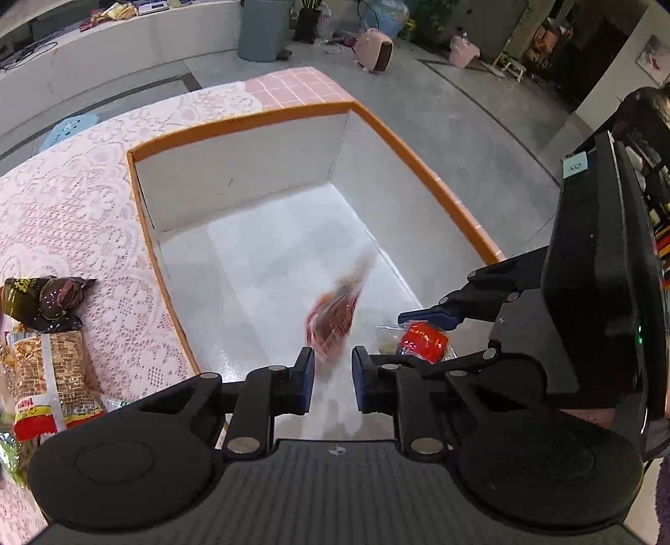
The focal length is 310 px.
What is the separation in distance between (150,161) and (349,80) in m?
1.446

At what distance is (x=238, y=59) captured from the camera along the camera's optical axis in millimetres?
1225

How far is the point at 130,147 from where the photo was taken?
0.320 metres

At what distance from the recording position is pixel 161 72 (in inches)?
41.91

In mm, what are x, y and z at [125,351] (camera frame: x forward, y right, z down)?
(220, -183, 62)

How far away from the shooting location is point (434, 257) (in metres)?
0.275

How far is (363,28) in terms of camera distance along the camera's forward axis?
169.1cm

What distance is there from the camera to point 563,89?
3.131 meters

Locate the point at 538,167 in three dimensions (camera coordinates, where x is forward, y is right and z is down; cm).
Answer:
(146.4, 116.5, -65.0)

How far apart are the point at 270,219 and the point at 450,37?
2.625 meters

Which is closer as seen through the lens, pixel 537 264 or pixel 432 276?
pixel 537 264

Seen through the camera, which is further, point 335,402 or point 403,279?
point 403,279

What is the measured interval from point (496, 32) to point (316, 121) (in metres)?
3.130

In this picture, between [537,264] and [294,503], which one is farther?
[537,264]

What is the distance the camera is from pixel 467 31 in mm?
1839

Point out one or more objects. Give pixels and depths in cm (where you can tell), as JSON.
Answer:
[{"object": "grey bin", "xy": [262, 25], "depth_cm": 107.0}, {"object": "red-labelled drumstick packet", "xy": [335, 315]}, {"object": "dark packet", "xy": [45, 293]}, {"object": "brown cracker pack", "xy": [50, 372]}]

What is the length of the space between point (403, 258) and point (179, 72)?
1.458 m

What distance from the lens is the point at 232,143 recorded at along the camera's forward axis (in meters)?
0.235
